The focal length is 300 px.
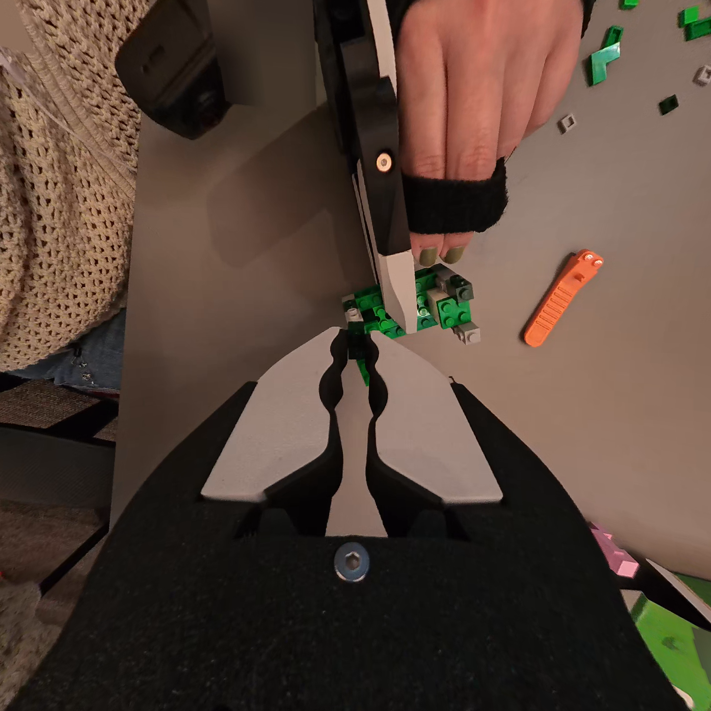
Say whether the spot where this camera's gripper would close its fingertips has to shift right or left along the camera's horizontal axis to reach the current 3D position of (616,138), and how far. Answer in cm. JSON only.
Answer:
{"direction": "right", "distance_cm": 17.2}

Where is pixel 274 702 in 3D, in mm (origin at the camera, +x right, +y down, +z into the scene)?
(-10, 42, 36)

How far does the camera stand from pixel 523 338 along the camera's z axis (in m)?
0.224

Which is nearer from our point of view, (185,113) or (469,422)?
(469,422)

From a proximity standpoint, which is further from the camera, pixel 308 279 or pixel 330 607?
pixel 308 279

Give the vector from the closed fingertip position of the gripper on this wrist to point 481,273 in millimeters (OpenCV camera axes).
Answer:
(90, -49, 70)

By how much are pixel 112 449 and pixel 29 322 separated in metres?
0.176

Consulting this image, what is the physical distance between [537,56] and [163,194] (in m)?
0.214

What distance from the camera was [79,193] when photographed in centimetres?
21.9

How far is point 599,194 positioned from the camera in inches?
8.02

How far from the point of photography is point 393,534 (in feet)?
0.829

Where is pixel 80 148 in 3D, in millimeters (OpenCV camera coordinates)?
(-192, -144, 208)

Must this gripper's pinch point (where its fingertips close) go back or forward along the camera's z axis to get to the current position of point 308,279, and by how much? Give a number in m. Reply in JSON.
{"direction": "forward", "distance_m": 0.069}

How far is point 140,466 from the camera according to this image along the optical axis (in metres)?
0.238

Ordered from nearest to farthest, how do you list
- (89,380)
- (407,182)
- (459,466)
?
(459,466)
(407,182)
(89,380)

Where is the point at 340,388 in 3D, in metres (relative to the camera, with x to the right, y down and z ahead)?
(-0.005, 0.012, 0.105)

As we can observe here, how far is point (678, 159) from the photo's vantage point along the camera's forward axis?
20.0 centimetres

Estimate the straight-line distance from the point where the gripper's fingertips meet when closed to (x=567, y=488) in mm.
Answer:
242

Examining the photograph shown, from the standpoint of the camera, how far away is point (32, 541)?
3.709 feet

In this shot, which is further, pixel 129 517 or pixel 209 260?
pixel 209 260

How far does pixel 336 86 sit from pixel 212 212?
0.125 meters

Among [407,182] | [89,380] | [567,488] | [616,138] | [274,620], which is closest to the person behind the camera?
[274,620]

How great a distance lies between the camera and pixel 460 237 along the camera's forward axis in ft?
0.474

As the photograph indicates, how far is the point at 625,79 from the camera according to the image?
190mm

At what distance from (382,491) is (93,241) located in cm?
30.1

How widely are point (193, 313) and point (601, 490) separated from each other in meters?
0.357

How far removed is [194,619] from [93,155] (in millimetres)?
303
